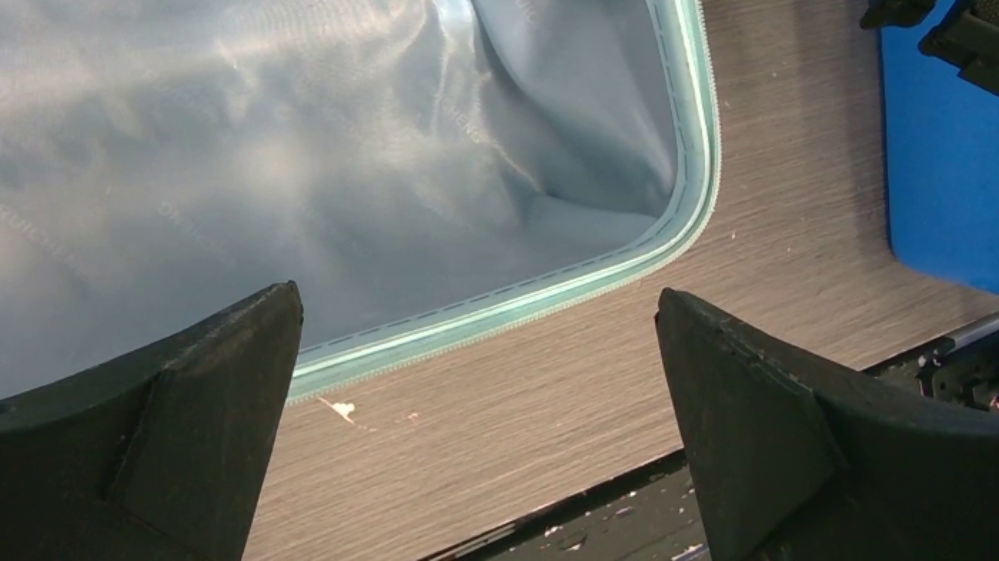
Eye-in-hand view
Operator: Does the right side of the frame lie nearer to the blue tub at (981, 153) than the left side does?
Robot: yes
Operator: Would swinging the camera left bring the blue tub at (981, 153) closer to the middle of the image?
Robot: no
